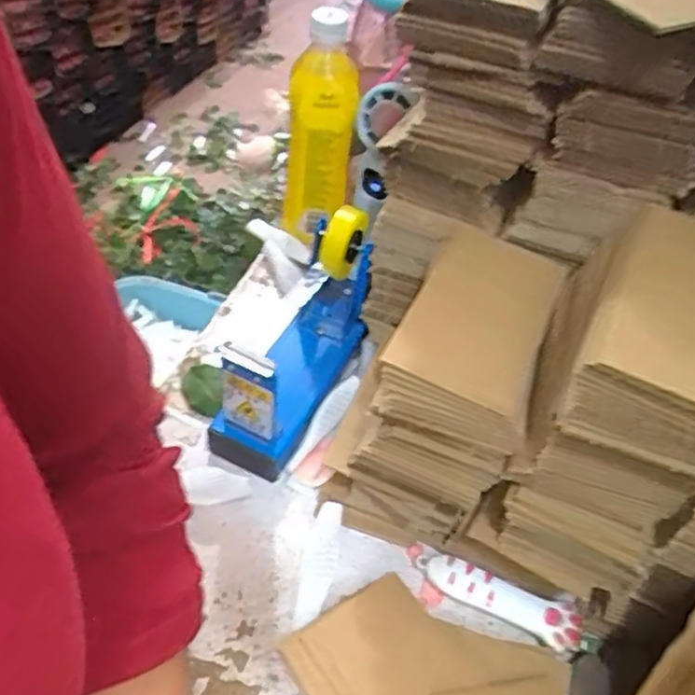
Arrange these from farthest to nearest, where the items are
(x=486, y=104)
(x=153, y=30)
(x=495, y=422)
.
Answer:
(x=153, y=30) > (x=486, y=104) > (x=495, y=422)

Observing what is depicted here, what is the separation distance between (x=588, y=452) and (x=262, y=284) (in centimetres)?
41.0

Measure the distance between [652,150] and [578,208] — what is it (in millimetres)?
53

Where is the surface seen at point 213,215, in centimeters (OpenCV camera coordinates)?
(-45.2, -44.2, 229.7)

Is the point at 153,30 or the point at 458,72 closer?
the point at 458,72

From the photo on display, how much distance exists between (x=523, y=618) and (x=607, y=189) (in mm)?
286

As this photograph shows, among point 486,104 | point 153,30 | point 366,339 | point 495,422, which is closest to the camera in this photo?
point 495,422

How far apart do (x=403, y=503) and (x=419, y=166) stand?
233 millimetres

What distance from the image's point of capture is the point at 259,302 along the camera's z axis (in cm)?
66.4

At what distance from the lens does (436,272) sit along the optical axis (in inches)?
20.29

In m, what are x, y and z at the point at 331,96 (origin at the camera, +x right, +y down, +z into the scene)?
(-0.014, -0.221, 0.602)

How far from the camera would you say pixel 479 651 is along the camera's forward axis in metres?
0.431

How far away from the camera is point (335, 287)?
58.6 cm

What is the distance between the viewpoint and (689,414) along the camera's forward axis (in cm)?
30.8

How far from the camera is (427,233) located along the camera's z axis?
50.4 centimetres

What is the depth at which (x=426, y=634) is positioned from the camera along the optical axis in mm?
437

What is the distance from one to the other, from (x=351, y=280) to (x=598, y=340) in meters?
0.280

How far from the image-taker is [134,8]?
97.57 inches

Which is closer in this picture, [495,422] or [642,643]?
[495,422]

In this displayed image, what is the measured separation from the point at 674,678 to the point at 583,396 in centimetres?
17.0

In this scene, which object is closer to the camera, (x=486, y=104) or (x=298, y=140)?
(x=486, y=104)

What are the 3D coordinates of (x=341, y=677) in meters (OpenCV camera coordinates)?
(-0.003, 0.198, 0.408)

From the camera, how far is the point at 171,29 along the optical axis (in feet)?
8.621
